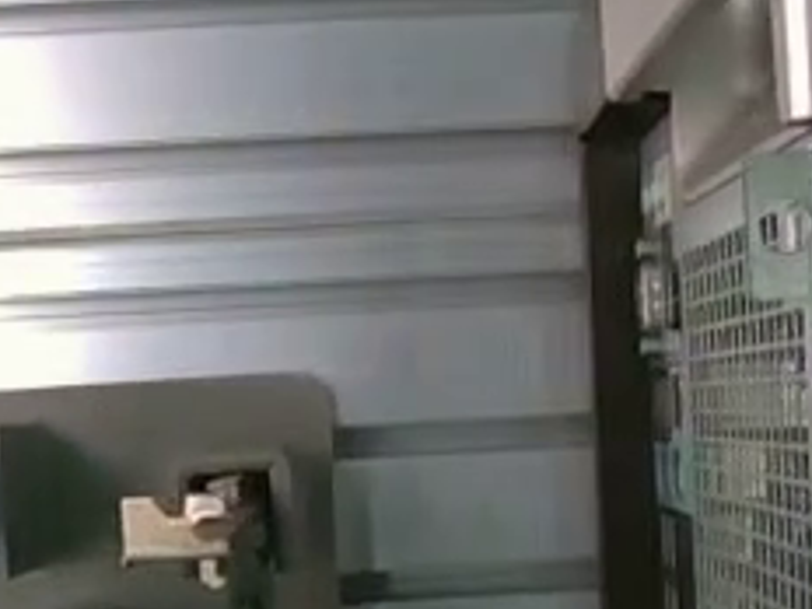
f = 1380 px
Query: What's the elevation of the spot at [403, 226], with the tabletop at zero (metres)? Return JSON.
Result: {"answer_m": 0.000}
